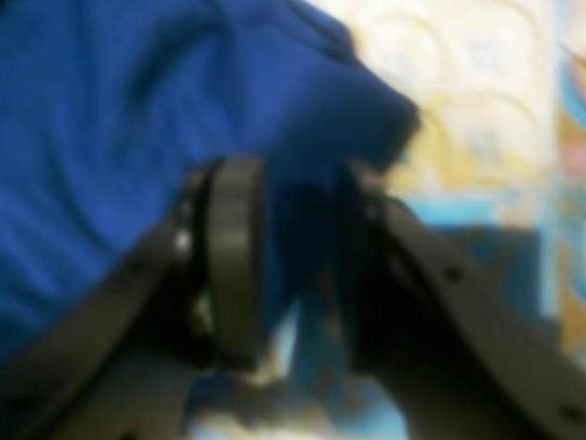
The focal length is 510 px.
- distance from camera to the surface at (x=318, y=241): 163 mm
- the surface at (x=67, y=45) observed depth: 184 mm
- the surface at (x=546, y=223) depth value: 162 mm
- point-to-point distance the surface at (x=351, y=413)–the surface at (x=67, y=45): 171 mm
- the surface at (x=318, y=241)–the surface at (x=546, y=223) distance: 74 mm
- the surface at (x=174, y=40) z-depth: 172 mm
